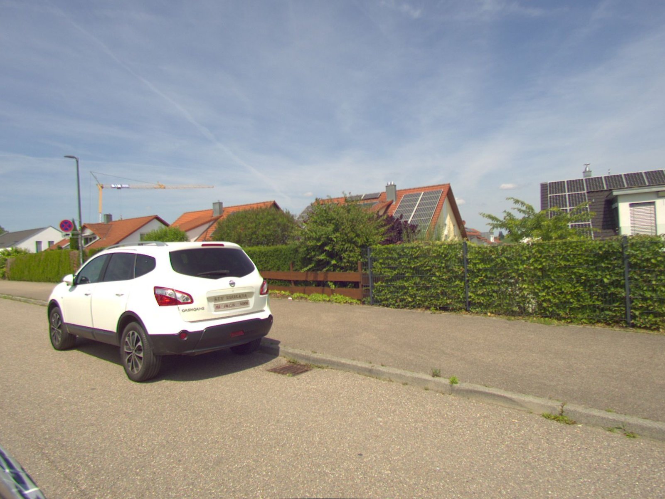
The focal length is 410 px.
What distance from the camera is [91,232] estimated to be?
46.3 meters

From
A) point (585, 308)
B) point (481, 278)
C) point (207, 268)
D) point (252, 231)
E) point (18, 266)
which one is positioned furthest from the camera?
point (18, 266)

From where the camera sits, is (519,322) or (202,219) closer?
(519,322)

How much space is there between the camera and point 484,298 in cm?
779

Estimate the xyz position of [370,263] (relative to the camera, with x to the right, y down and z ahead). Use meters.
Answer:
(0.84, 0.31, 9.35)

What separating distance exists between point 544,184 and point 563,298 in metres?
23.6

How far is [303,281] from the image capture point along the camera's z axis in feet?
36.1

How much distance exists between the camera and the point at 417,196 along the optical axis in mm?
30740

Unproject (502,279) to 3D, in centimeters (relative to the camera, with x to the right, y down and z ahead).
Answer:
(314, 53, 772)

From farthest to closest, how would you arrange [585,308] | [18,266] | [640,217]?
[18,266]
[640,217]
[585,308]

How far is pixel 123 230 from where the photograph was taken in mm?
47262

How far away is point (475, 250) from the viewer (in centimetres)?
810

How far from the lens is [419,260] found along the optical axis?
8.63 m

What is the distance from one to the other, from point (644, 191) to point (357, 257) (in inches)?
731

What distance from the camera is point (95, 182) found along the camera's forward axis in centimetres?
7562

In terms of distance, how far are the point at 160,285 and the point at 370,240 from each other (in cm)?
606

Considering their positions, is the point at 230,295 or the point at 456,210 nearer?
the point at 230,295

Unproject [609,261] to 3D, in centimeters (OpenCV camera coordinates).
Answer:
(427, 18, 647)

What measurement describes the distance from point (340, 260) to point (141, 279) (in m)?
6.29

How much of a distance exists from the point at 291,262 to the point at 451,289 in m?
4.58

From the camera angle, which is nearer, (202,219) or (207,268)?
(207,268)

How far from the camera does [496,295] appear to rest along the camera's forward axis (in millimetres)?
7723

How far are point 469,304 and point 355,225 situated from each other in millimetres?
3320
